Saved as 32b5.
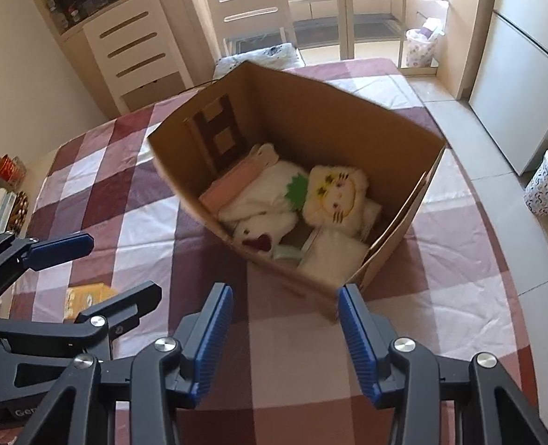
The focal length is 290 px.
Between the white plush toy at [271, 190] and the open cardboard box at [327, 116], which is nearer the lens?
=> the open cardboard box
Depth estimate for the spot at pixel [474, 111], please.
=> about 129.5 centimeters
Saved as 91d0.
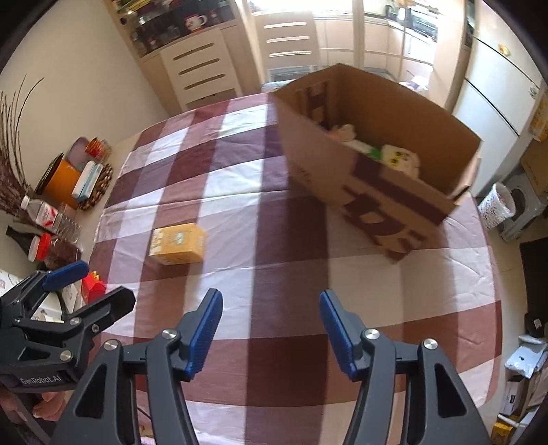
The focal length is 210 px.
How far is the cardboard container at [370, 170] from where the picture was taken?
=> about 15.9 centimeters
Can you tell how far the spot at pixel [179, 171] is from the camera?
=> about 41.0 centimeters
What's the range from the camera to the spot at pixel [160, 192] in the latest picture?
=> about 39.7 centimeters
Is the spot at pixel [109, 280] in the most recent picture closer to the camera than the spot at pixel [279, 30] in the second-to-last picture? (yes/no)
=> yes
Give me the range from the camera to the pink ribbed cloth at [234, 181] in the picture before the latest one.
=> about 31.8 centimeters
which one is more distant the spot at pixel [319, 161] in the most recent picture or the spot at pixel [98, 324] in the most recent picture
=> the spot at pixel [319, 161] in the most recent picture
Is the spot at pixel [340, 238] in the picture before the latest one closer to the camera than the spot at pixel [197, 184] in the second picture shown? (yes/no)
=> yes
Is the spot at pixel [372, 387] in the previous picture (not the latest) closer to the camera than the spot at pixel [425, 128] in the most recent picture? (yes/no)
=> yes
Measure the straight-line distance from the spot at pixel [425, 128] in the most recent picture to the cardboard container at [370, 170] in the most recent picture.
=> about 15.4 centimeters
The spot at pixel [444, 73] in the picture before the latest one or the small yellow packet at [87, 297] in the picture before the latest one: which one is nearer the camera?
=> the small yellow packet at [87, 297] in the picture before the latest one
